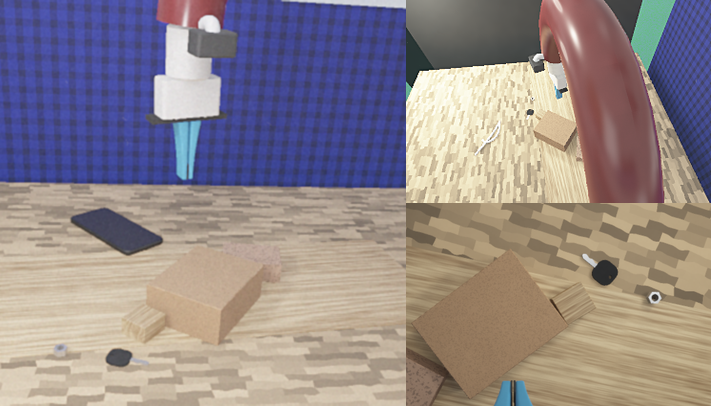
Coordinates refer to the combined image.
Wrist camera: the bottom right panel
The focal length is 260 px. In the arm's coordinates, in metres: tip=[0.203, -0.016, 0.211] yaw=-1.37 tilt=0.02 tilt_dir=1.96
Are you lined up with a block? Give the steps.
Block: pixel (573, 303)
Spot straight below the gripper: (515, 353)
Error right in the image ≈ 0.062 m
Error up in the image ≈ 0.049 m
Image right, in the arm's axes = (cos(yaw), sin(yaw)) = (cos(-1.37), sin(-1.37)) = (0.199, -0.980)
Image up, in the arm's axes = (-sin(yaw), cos(yaw)) = (0.980, 0.199)
Move = error right · image right + error up · image up = 0.062 · (0.199, -0.980) + 0.049 · (0.980, 0.199) = (0.060, -0.051) m
Goal = tip + move = (0.203, -0.016) + (0.060, -0.051) = (0.263, -0.067) m
Length of the move = √(0.060² + (-0.051)²) = 0.079 m
Lined up (within 0.02 m)? 0.079 ≥ 0.02, so no
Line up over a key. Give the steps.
Key: pixel (602, 271)
Spot straight below the gripper: (515, 353)
Error right in the image ≈ 0.099 m
Error up in the image ≈ 0.085 m
Image right, in the arm's axes = (cos(yaw), sin(yaw)) = (cos(-1.37), sin(-1.37)) = (0.199, -0.980)
Image up, in the arm's axes = (-sin(yaw), cos(yaw)) = (0.980, 0.199)
Move = error right · image right + error up · image up = 0.099 · (0.199, -0.980) + 0.085 · (0.980, 0.199) = (0.103, -0.080) m
Goal = tip + move = (0.203, -0.016) + (0.103, -0.080) = (0.306, -0.096) m
Length of the move = √(0.103² + (-0.080)²) = 0.130 m
Lined up to begin with (within 0.02 m)? 0.130 ≥ 0.02, so no
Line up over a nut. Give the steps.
Nut: pixel (656, 296)
Spot straight below the gripper: (515, 353)
Error right in the image ≈ 0.161 m
Error up in the image ≈ 0.056 m
Image right, in the arm's axes = (cos(yaw), sin(yaw)) = (cos(-1.37), sin(-1.37)) = (0.199, -0.980)
Image up, in the arm's axes = (-sin(yaw), cos(yaw)) = (0.980, 0.199)
Move = error right · image right + error up · image up = 0.161 · (0.199, -0.980) + 0.056 · (0.980, 0.199) = (0.087, -0.147) m
Goal = tip + move = (0.203, -0.016) + (0.087, -0.147) = (0.290, -0.163) m
Length of the move = √(0.087² + (-0.147)²) = 0.171 m
Lined up to begin with (within 0.02 m)? 0.171 ≥ 0.02, so no
